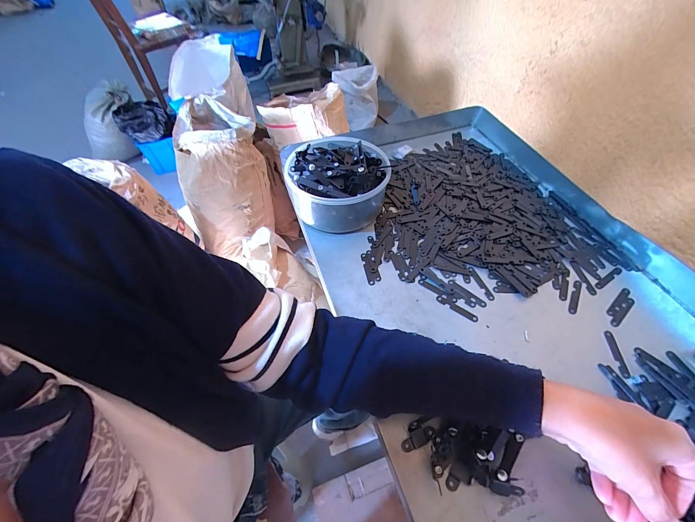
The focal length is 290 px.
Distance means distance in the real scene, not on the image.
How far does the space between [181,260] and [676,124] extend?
1.379m

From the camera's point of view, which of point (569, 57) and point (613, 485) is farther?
point (569, 57)

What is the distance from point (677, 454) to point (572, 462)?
3.57 inches

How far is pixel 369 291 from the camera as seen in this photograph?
37.5cm

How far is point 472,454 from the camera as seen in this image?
24.5 centimetres

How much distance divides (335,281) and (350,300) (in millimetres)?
33

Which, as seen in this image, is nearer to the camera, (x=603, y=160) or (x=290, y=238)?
(x=603, y=160)

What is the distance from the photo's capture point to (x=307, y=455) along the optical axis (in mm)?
957

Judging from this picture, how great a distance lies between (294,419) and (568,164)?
57.22 inches

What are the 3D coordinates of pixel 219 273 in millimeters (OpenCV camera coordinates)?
(-99, 9, 226)

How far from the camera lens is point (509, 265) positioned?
0.386 metres

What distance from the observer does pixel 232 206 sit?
3.661ft

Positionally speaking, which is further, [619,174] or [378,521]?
[619,174]

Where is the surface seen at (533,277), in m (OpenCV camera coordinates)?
(0.238, 0.021, 0.377)

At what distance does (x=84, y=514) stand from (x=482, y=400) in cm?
24.3

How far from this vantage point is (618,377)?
1.015 feet

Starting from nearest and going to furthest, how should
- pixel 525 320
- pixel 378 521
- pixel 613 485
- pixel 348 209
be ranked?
pixel 613 485
pixel 525 320
pixel 348 209
pixel 378 521

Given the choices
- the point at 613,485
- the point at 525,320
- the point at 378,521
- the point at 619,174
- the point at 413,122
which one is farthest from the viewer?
the point at 619,174

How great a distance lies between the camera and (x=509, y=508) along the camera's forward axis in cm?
24.7

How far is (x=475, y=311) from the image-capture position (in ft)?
1.162

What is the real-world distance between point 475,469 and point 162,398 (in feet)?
0.800

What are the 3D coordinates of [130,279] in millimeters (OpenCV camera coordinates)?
(-125, 11, 170)

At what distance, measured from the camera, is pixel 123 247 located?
171mm
